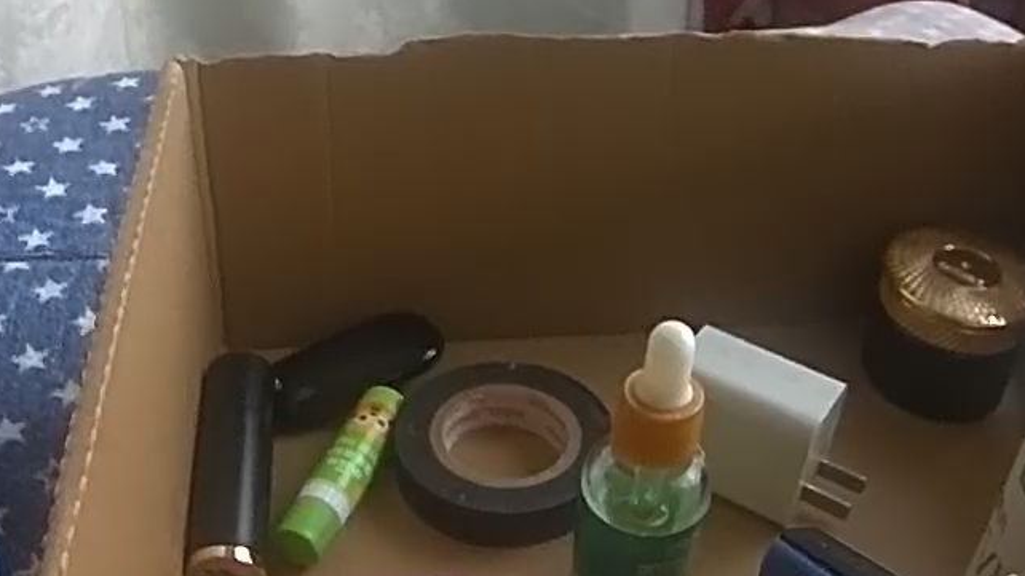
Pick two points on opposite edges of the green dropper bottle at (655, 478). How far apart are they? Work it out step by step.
True size ≈ 3.1 cm
Opposite edges: (584, 464), (711, 489)
Apparent size = √((711 - 584)² + (489 - 464)²) = 129 px
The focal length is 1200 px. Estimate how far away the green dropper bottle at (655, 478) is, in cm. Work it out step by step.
Distance = focal length × true size / apparent size = 1200 × 3.1 / 129 = 28.8 cm
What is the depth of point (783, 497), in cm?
32.4
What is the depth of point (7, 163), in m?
0.509
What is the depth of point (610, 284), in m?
0.392
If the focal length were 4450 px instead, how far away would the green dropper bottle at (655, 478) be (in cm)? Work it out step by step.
Distance = focal length × true size / apparent size = 4450 × 3.1 / 129 = 106.9 cm
